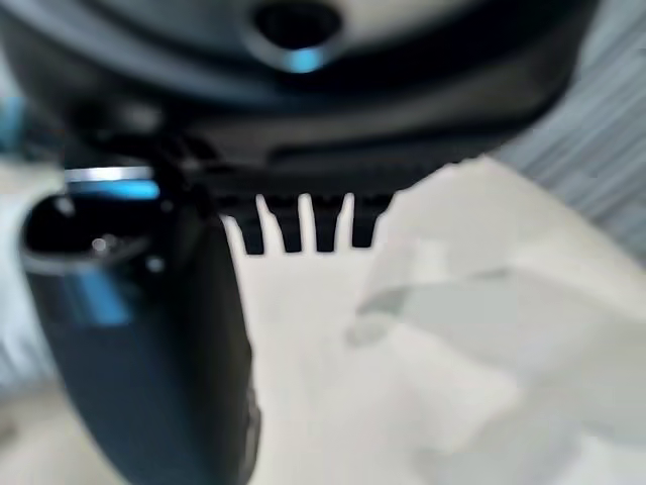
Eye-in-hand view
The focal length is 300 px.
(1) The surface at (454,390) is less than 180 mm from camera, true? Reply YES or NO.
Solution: NO
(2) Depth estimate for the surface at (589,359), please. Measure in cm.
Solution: 18.2 cm
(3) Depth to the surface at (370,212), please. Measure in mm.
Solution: 104 mm
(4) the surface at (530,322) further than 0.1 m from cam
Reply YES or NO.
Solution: YES
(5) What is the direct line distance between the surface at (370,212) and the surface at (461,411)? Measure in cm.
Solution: 19.0 cm
